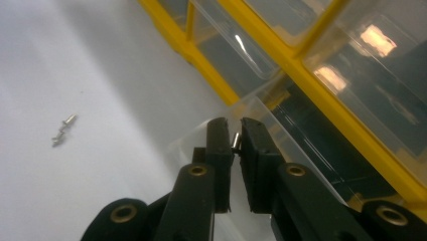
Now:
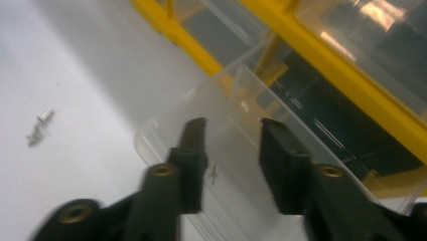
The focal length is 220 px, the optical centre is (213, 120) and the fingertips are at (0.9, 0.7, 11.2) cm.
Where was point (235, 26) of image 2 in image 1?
[249, 60]
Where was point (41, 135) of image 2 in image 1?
[65, 137]
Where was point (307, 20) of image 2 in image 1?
[311, 66]
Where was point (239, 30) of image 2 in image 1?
[253, 64]
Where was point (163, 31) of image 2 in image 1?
[181, 51]
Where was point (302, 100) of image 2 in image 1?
[300, 125]
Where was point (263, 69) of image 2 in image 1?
[269, 96]
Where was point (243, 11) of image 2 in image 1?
[258, 49]
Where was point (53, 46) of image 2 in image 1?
[78, 55]
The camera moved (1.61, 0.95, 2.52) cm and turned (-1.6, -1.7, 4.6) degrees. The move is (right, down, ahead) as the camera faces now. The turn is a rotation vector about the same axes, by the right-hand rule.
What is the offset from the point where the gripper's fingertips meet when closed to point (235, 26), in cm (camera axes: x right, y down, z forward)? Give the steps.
Same point in image 1: (249, 60)
Lens distortion: small
With the camera's turn undone = (249, 60) rotated by (1.6, 1.7, -4.6) degrees = (251, 50)
Parallax in y = 50 - 26 = 24 px
Pixels from centre = 50 - 120 = -70 px
Depth = (focal length * move down - pixels from centre * move ahead) / parallax = (220 * 0.95 - (-70) * 2.52) / 24 = (209 - (-176.4)) / 24 = 385.4 / 24 = 16.1 cm
Right of the camera = (x - centre x) * depth / focal length = (235 - 213) * 16.1 / 220 = 1.6 cm
Down from the camera = (y - centre y) * depth / focal length = (26 - 120) * 16.1 / 220 = -6.9 cm
Offset = (right, down, depth) - fingertips = (1.6, -6.9, 16.1) - (0.9, 0.7, 11.2) = (0.7, -7.6, 4.9) cm
Between the fingers? no
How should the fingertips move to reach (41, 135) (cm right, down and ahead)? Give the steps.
Same point in image 1: (65, 137)
Lens distortion: small
With the camera's turn undone = (65, 137) rotated by (1.6, 1.7, -4.6) degrees = (76, 142)
Parallax in x = 76 - 41 = 35 px
Pixels from centre = 76 - 213 = -137 px
Depth = (focal length * move right - pixels from centre * move ahead) / parallax = (220 * 1.61 - (-137) * 2.52) / 35 = (354.2 - (-345.24)) / 35 = 699.44 / 35 = 20.0 cm
Right of the camera ~ -15.8 cm
Down from the camera ~ 1.4 cm
Offset = (right, down, depth) - fingertips = (-15.8, 1.4, 20.0) - (0.9, 0.7, 11.2) = (-16.7, 0.7, 8.8) cm
Between the fingers? no
